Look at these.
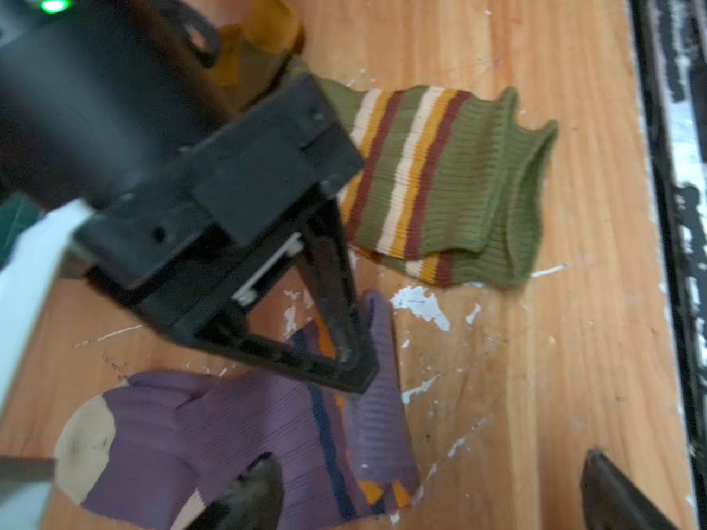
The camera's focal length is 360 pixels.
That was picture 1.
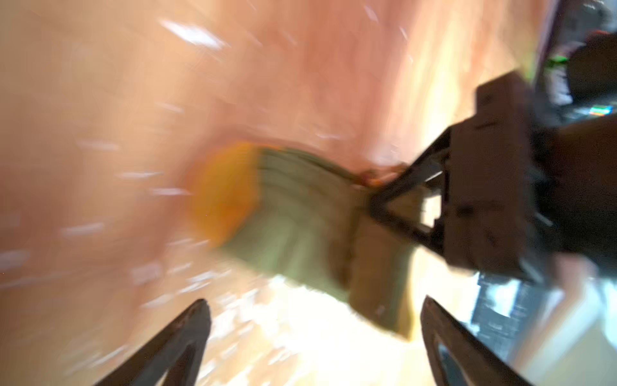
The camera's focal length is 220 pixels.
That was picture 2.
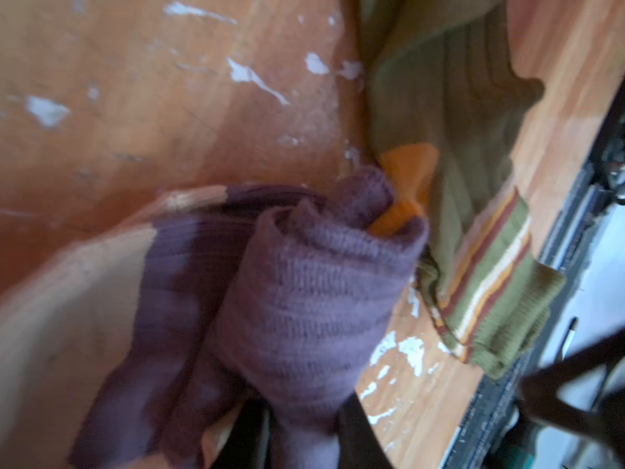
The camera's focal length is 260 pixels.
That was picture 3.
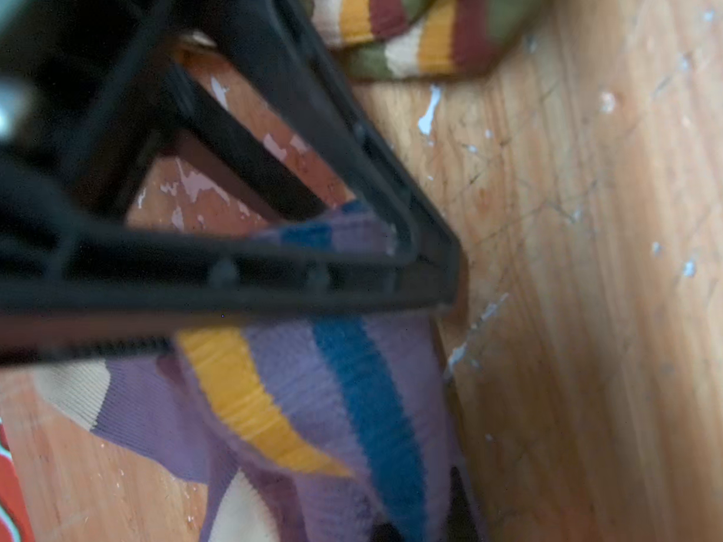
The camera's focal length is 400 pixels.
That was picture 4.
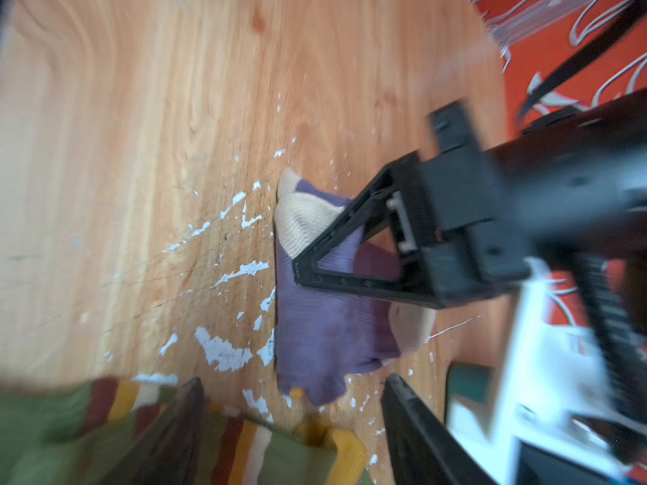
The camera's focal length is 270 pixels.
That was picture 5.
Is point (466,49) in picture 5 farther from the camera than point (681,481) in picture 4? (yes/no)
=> Yes.
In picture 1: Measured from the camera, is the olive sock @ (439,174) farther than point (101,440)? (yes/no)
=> No.
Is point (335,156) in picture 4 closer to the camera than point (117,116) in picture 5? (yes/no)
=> Yes.
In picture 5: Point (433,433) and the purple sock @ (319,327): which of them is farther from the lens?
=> The purple sock @ (319,327).
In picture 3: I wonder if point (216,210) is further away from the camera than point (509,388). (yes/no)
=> No.
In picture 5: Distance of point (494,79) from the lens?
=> Around 23.7 inches.
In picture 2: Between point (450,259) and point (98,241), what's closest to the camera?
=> Point (450,259).
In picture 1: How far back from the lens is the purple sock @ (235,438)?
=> Around 9.8 inches.
